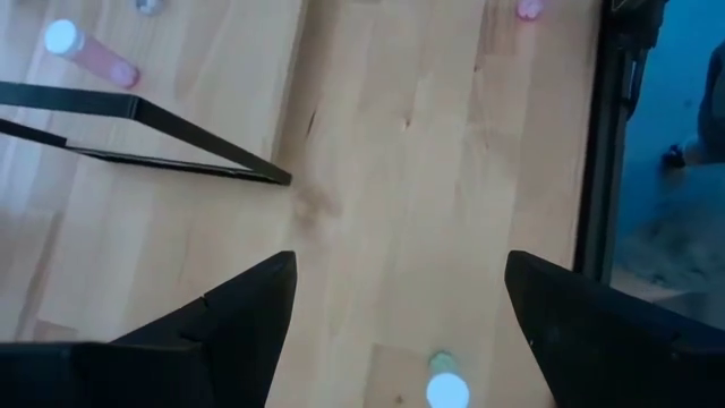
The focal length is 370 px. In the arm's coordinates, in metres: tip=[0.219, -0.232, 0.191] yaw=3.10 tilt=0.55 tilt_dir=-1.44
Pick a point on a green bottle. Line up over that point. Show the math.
Green bottle: at (445, 384)
Going straight down, the gripper lands at: (405, 276)
Offset right in the image: about 0.024 m
Offset up in the image: about -0.068 m
Image right, in the arm's axes = (cos(yaw), sin(yaw)) = (cos(3.10), sin(3.10)) = (-0.999, 0.042)
Image up, in the arm's axes = (-sin(yaw), cos(yaw)) = (-0.042, -0.999)
Move = offset right * image right + offset up * image up = 0.024 * (-0.999, 0.042) + (-0.068) * (-0.042, -0.999) = (-0.021, 0.069) m
New position = tip + move = (0.219, -0.232) + (-0.021, 0.069) = (0.198, -0.163) m
Length of the move = sqrt((-0.021)^2 + 0.069^2) = 0.072 m
Lined up before the move (within 0.02 m)? 0.072 >= 0.02, so no
